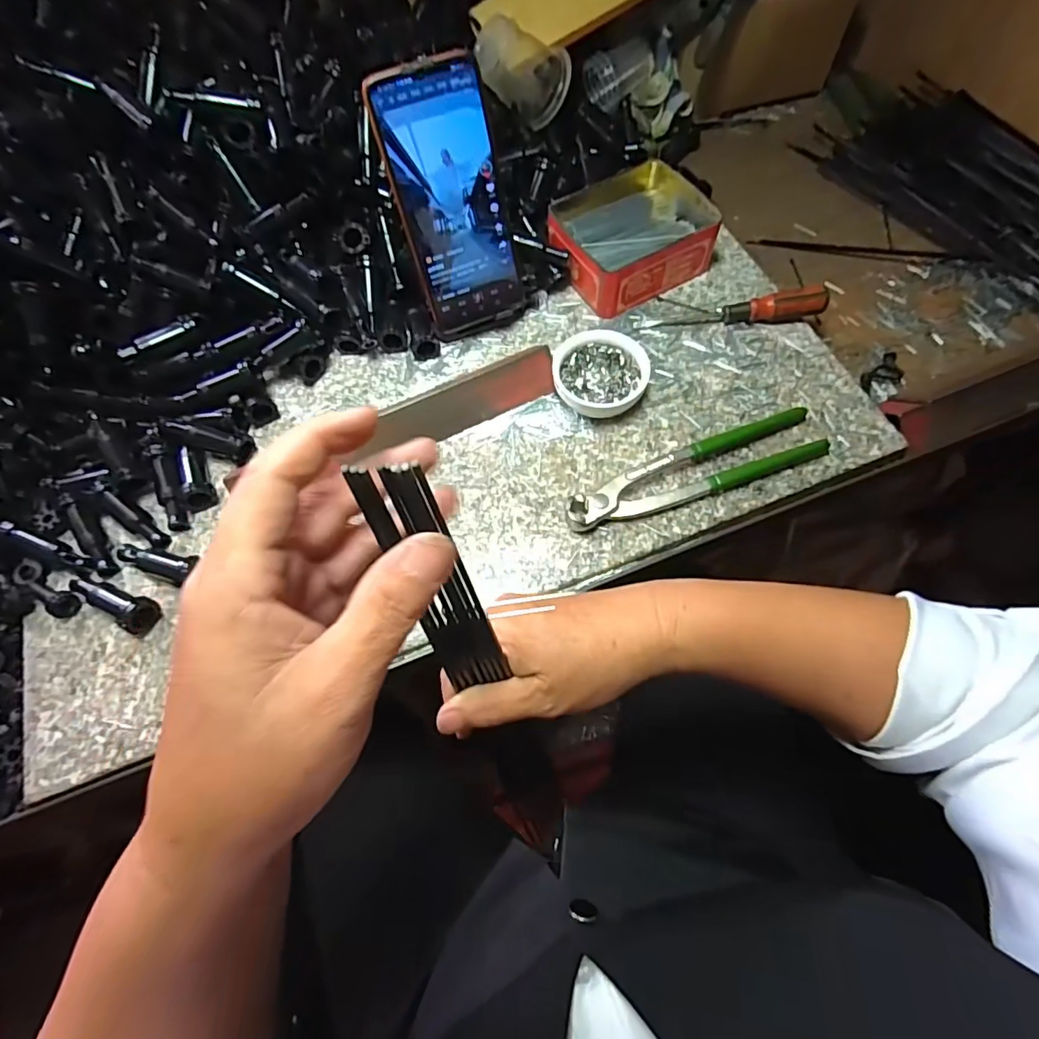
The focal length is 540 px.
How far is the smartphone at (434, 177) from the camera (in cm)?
39.3
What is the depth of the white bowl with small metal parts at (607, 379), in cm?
42.2
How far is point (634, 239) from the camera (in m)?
0.450
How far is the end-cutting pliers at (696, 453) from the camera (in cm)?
38.4
